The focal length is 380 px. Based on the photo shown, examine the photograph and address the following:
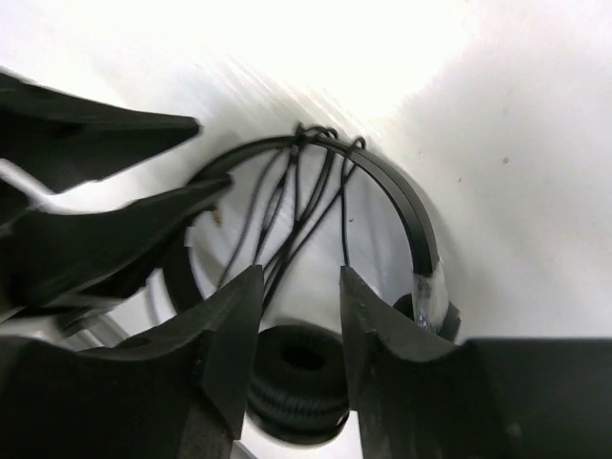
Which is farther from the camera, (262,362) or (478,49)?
(262,362)

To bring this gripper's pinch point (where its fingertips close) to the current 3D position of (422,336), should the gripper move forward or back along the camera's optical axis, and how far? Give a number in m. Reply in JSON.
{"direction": "back", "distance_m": 0.068}

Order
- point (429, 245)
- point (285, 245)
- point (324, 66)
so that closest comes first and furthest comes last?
point (429, 245), point (324, 66), point (285, 245)

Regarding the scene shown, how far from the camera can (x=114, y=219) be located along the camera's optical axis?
13.3 centimetres

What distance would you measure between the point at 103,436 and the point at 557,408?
49 mm

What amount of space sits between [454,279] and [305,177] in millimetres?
101

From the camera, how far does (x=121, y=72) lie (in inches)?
8.75

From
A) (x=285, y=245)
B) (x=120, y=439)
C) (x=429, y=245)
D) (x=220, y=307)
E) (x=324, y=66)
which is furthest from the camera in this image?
(x=285, y=245)

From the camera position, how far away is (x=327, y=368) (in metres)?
0.205

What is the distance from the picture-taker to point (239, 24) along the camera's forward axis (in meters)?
0.195

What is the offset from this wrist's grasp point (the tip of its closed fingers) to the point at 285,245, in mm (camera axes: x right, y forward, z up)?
(-12, 80, 8)

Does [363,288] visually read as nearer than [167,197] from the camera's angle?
Yes

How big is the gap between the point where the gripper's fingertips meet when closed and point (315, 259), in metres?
0.079

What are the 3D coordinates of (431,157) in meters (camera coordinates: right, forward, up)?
(0.060, 0.191, 0.035)

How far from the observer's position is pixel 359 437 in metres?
0.087

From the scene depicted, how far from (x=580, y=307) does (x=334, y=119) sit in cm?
16.3

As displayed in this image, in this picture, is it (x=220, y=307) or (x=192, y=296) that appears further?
(x=192, y=296)

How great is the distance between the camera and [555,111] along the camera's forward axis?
17.0 cm

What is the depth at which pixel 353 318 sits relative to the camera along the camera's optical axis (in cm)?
9.8

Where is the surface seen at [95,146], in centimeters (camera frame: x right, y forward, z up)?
(-9.0, 15.3, 3.3)

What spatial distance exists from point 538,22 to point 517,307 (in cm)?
14.0

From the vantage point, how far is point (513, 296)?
7.99 inches

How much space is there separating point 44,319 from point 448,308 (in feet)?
0.568

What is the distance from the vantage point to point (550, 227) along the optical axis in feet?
0.613

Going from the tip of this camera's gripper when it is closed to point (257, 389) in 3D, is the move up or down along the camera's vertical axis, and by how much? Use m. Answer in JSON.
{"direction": "down", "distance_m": 0.065}

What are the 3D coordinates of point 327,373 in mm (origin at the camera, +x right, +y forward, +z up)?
(7, 202, -79)
